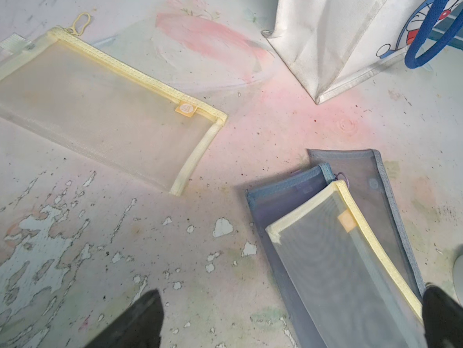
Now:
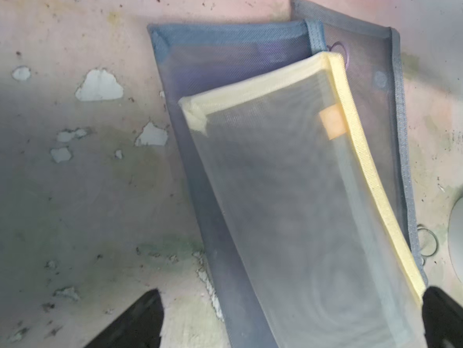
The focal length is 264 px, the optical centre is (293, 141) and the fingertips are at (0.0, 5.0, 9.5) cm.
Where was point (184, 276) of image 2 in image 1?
[277, 333]
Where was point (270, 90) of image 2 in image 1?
[308, 211]
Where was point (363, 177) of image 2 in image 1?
[374, 253]
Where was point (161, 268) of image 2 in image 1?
[264, 329]
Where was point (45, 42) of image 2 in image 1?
[197, 211]
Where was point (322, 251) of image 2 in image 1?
[356, 306]
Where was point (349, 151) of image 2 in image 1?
[361, 237]
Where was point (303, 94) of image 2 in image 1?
[327, 208]
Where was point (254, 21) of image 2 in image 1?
[291, 171]
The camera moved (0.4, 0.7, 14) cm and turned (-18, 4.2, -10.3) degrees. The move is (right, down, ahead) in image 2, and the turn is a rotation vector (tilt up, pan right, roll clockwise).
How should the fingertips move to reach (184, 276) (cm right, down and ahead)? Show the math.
Same point in image 1: (277, 333)
Lens distortion: small
Corrected for the turn = (277, 333) rotated by (18, -4.2, 10.3) degrees = (239, 222)
Shift in x = 239 - 184 = 55 px
Pixels from centre = 239 - 293 = -54 px
Depth = (focal length * move right - pixels from centre * move ahead) / shift = (264 * 0.4 - (-54) * 14) / 55 = (105.6 - (-756)) / 55 = 861.6 / 55 = 15.7 cm
Right of the camera ~ -6.4 cm
Down from the camera ~ 7.5 cm
From the fingertips = (right, down, depth) - fingertips = (-6.4, 7.5, 15.7) - (0.0, 5.0, 9.5) = (-6.4, 2.5, 6.2) cm
Between the fingers? no
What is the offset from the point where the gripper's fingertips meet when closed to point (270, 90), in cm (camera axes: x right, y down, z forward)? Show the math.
Same point in image 1: (308, 211)
Lens distortion: small, but non-square pixels can throw off triangulation
Depth ~ 18.5 cm
Right of the camera ~ -1.6 cm
Down from the camera ~ -3.3 cm
From the fingertips = (right, down, depth) - fingertips = (-1.6, -3.3, 18.5) - (0.0, 5.0, 9.5) = (-1.6, -8.3, 9.0) cm
Between the fingers? no
